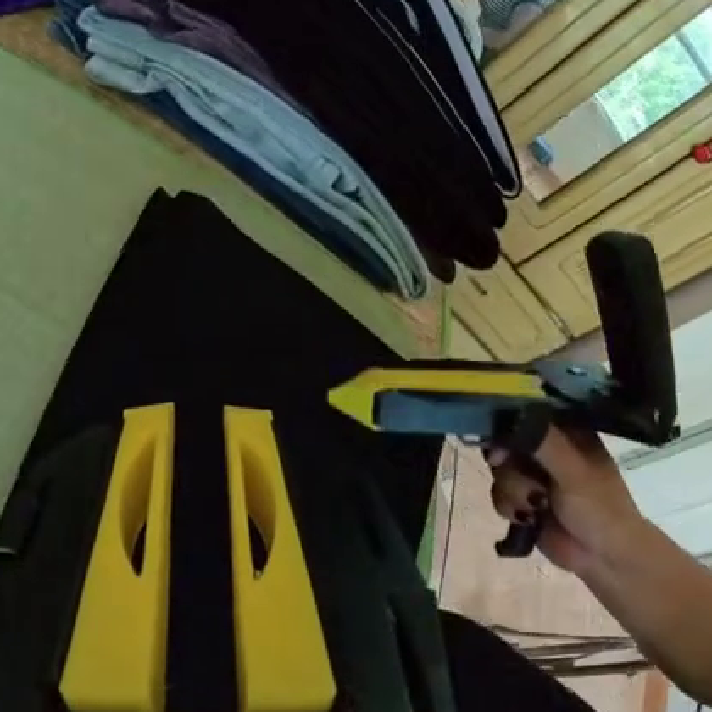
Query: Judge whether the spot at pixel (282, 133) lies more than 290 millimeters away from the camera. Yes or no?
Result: Yes.
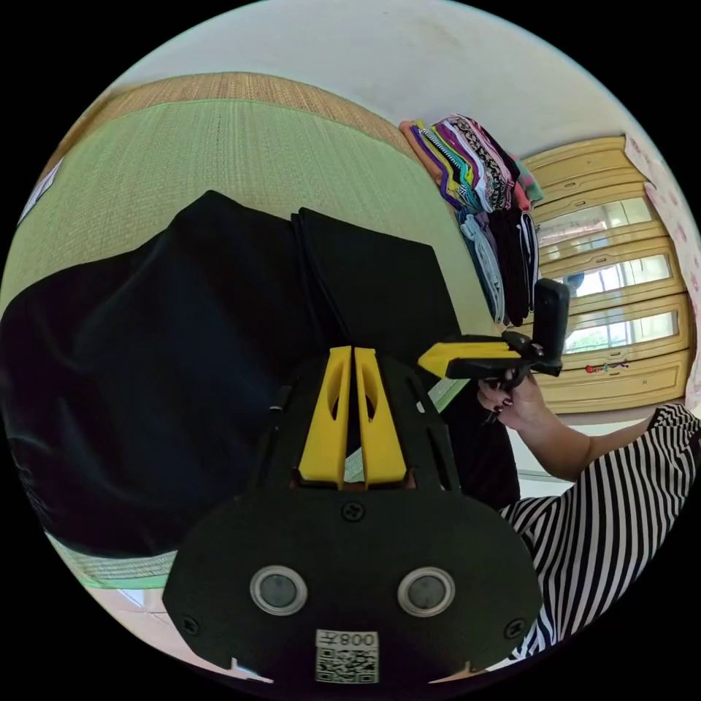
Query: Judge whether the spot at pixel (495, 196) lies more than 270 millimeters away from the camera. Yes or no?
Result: Yes.
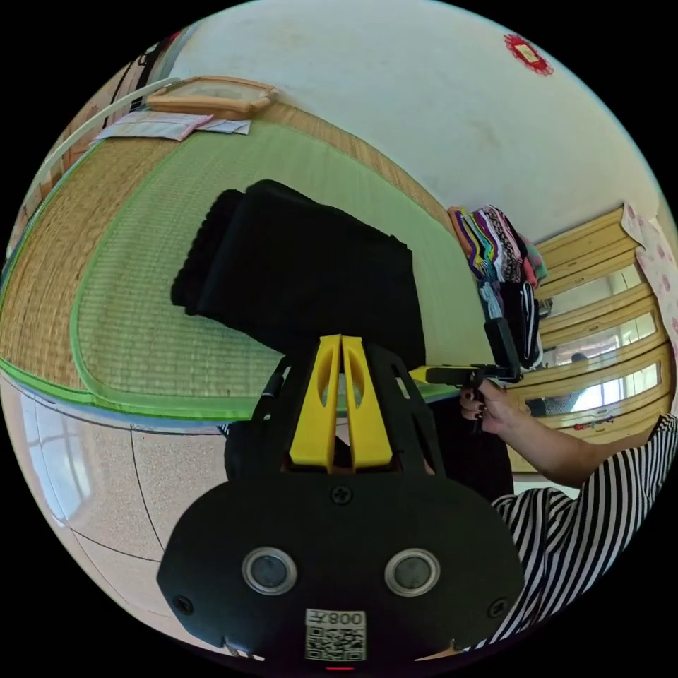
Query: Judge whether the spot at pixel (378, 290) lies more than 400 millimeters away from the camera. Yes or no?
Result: No.
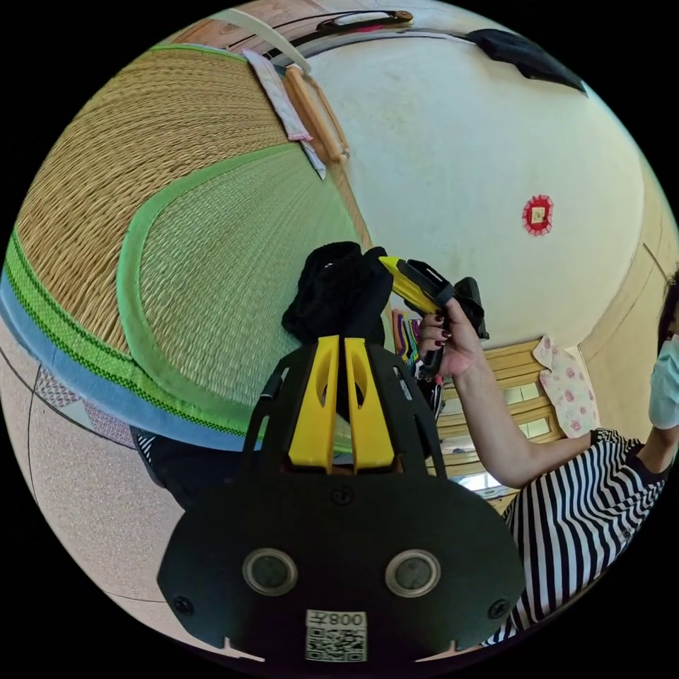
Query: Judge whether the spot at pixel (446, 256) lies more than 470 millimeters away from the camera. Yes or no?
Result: Yes.
